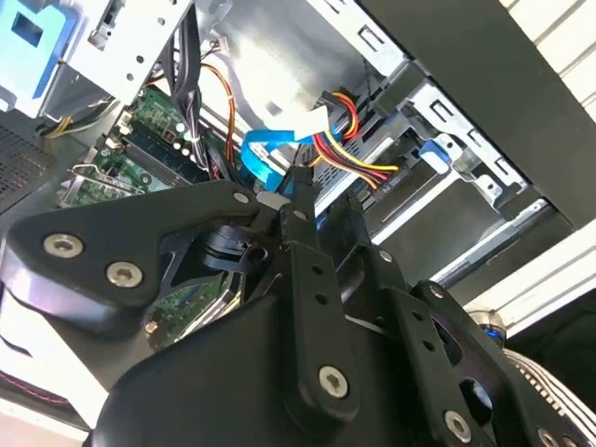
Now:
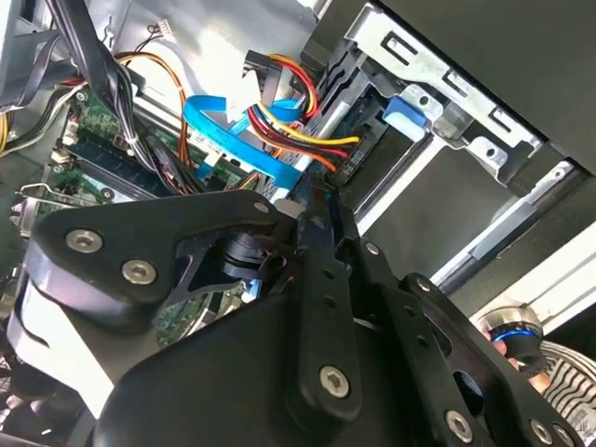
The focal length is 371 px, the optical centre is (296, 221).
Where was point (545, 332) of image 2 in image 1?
[507, 336]
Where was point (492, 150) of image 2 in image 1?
[491, 185]
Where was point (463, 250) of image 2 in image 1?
[462, 256]
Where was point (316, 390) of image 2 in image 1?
on the gripper
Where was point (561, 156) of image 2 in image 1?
[539, 195]
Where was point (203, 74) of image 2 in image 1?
[249, 86]
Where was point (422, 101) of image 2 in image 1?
[448, 146]
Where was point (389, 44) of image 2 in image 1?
[435, 107]
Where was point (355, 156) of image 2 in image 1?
[393, 180]
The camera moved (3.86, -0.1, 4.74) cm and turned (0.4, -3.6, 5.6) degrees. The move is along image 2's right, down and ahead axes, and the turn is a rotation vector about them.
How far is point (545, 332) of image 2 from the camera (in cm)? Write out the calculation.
Same point in image 1: (507, 336)
Lens distortion: small
Corrected for the turn = (507, 336) rotated by (-0.4, 3.6, -5.6) degrees = (550, 320)
Disparity in y = 320 − 332 = -12 px
Pixels from centre = 320 − 221 = 99 px
Depth = (focal length × move down − pixels from centre × move ahead) / disparity = (371 × (-0.1) − 99 × 4.74) / (-12) = (-37.1 − 469.26) / (-12) = -506.36 / (-12) = 42.2 cm
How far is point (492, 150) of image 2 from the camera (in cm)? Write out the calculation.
Same point in image 1: (491, 185)
Lens distortion: small
Corrected for the turn = (491, 185) rotated by (-0.4, 3.6, -5.6) degrees = (517, 166)
Disparity in x = 517 − 492 = 25 px
Pixels from centre = 517 − 296 = 221 px
Depth = (focal length × move right − pixels from centre × move ahead) / disparity = (371 × 3.86 − 221 × 4.74) / 25 = (1432.06 − 1047.54) / 25 = 384.52 / 25 = 15.4 cm
